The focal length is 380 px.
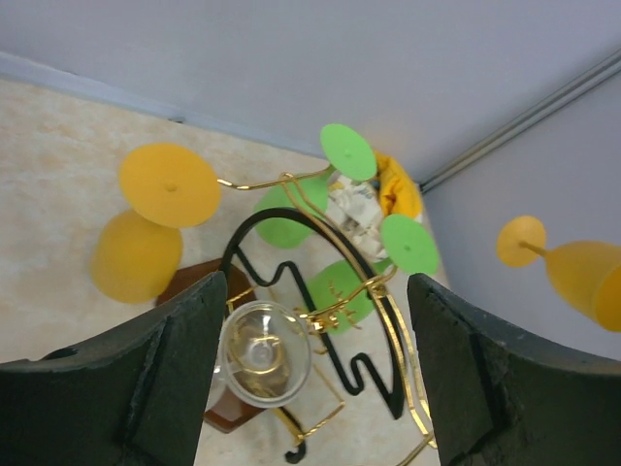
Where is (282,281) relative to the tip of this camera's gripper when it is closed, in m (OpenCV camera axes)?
(-0.054, 0.057, 0.464)

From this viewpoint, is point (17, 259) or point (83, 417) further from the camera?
point (17, 259)

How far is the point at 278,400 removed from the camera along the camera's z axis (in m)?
0.240

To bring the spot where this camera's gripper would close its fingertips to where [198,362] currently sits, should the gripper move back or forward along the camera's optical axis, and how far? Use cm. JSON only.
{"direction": "back", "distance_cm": 3.4}

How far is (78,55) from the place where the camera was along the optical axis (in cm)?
52.0

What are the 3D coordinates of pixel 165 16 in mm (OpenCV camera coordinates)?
(-196, -285, 491)

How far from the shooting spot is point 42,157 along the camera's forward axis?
1.571ft

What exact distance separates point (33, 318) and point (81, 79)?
35.0 cm

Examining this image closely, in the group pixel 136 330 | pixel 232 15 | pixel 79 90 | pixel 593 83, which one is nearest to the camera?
pixel 136 330

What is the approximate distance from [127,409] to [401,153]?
0.872 m

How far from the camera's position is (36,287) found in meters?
0.419

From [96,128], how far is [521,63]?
716 millimetres

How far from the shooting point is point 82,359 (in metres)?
0.069

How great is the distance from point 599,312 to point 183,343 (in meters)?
0.407

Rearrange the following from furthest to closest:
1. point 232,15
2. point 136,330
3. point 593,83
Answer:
point 593,83 → point 232,15 → point 136,330

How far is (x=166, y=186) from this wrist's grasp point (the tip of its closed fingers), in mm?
185

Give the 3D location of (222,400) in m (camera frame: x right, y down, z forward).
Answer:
(-0.116, 0.208, 0.470)

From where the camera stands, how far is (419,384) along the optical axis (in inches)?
12.42

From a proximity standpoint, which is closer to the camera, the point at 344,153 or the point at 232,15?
the point at 344,153

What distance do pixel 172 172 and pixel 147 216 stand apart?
0.044 meters

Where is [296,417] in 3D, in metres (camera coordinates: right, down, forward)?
(-0.027, 0.260, 0.531)

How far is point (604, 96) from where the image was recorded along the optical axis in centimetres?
70.6

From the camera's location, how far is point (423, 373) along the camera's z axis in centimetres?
12.8

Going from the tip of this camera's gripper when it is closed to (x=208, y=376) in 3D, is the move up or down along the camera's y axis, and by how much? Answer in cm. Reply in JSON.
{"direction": "down", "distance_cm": 2.8}

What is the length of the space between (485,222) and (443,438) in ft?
2.786

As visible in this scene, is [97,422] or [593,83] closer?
[97,422]

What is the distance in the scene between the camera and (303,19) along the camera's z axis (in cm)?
52.9
